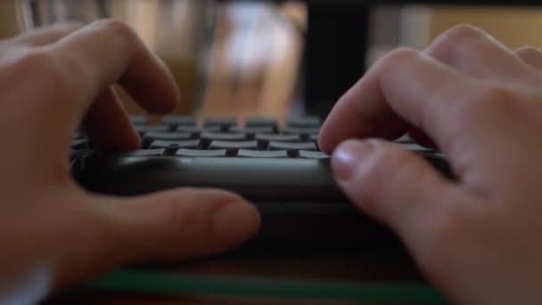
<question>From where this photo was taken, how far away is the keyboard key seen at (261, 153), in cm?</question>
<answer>It's 26.2 centimetres away.</answer>
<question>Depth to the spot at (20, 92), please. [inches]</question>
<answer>Estimated at 8.6 inches.</answer>
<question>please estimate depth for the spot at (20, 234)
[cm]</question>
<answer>Close to 19.5 centimetres.</answer>
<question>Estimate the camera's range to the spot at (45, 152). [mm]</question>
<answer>Roughly 208 millimetres.</answer>
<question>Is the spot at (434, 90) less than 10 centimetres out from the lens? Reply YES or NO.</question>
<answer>NO</answer>
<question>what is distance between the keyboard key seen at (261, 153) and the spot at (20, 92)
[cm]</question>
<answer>About 7.6 centimetres apart.</answer>
